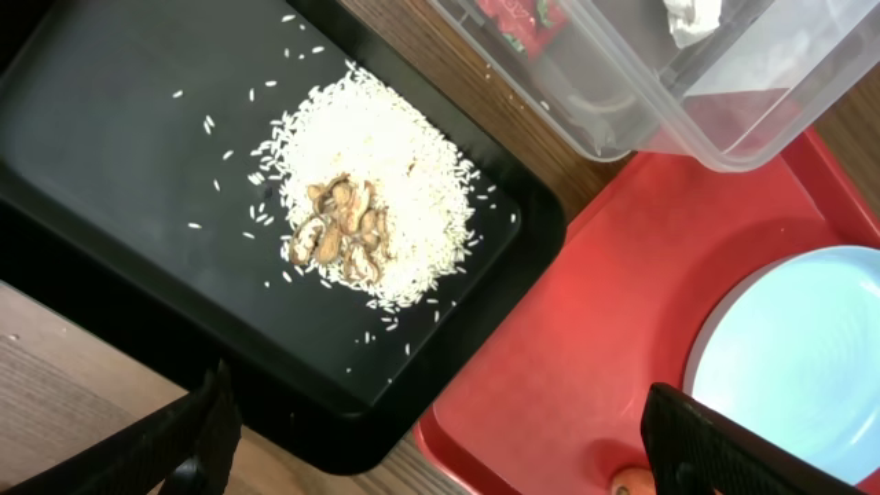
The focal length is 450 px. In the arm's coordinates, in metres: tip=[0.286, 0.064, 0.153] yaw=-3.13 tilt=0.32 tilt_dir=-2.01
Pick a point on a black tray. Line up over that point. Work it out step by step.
Black tray: pixel (105, 186)
Going straight down, the gripper lands at: (399, 262)
Gap right in the image ≈ -0.149 m
Gap up in the image ≈ 0.041 m
Image right, in the arm's axes = (cos(yaw), sin(yaw)) = (cos(-3.13), sin(-3.13)) = (-1.000, -0.012)
Image up, in the arm's axes = (-sin(yaw), cos(yaw)) = (0.012, -1.000)
Move = gap right × image right + gap up × image up = -0.149 × (-1.000, -0.012) + 0.041 × (0.012, -1.000) = (0.149, -0.039) m
Target = tip + move = (0.286, 0.064) + (0.149, -0.039) = (0.435, 0.025) m
Distance to move = √(0.149² + (-0.039)²) = 0.154 m
Lined up before moving (within 0.02 m)? 0.154 ≥ 0.02, so no
